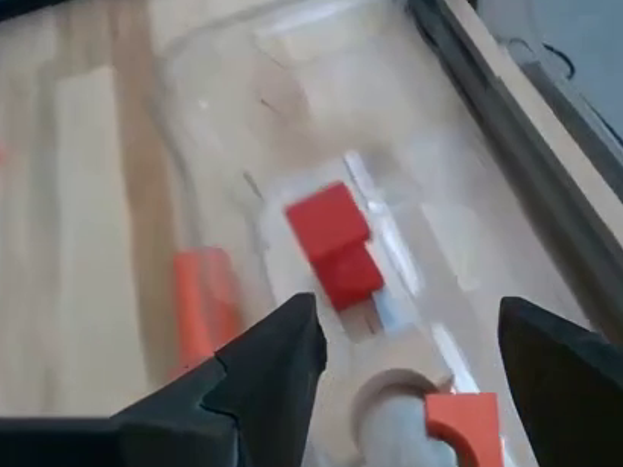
To keep a tool well away from the red block at (x=335, y=244), on which side of the orange arch block at (x=470, y=429) should it wait, right or left in the image?
Right

Sweeping your gaze up the frame from its lower edge, which would you notice first, the orange bar or the orange arch block at (x=470, y=429)?
The orange arch block

In the camera image, the orange arch block at (x=470, y=429) is present on which side of the orange bar: left or right?
Right

Relative to the gripper in the camera image, which side does the orange bar leave unoccupied, left or right?
Right

